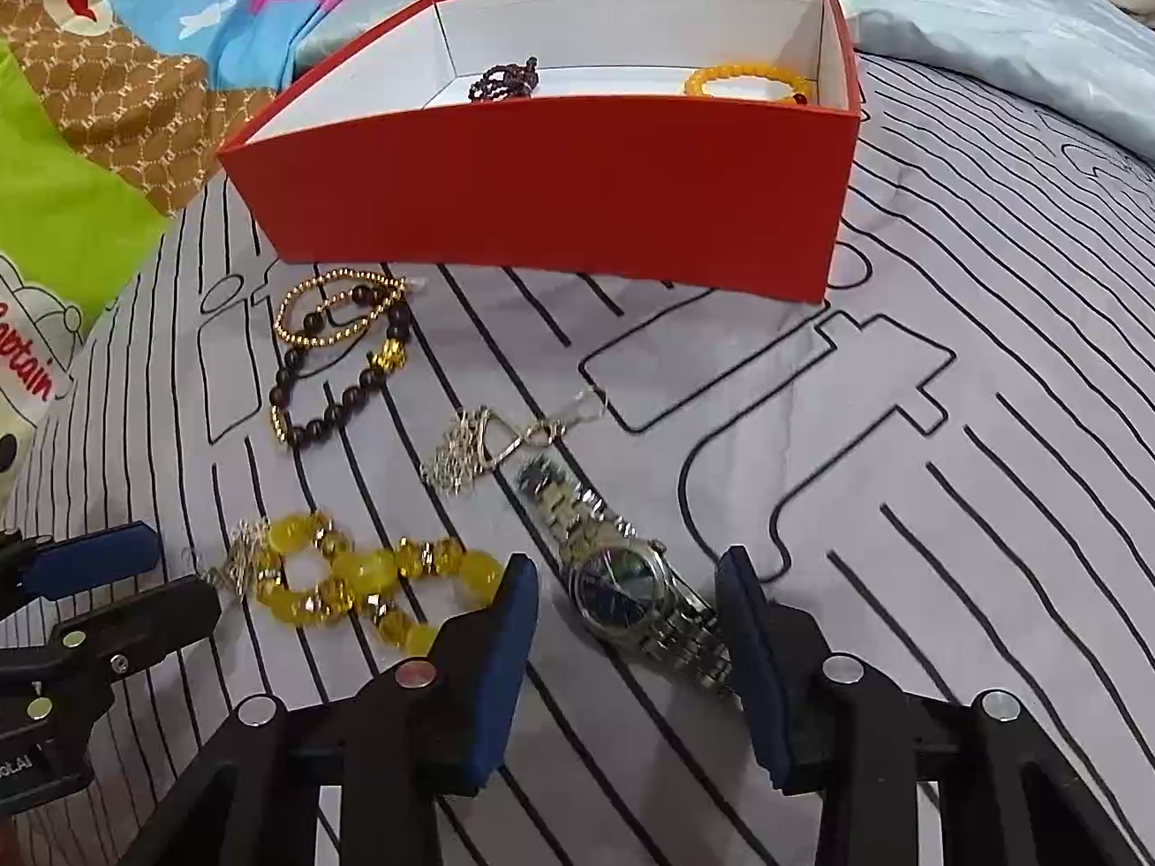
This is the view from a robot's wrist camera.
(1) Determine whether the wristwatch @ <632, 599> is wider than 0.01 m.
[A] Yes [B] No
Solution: [A] Yes
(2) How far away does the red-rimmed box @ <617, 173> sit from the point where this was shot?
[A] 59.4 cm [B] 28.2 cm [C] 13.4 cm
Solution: [C] 13.4 cm
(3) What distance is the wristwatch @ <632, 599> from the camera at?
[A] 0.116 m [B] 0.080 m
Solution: [A] 0.116 m
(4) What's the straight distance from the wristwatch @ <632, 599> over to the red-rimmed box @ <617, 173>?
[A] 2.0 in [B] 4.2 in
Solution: [B] 4.2 in
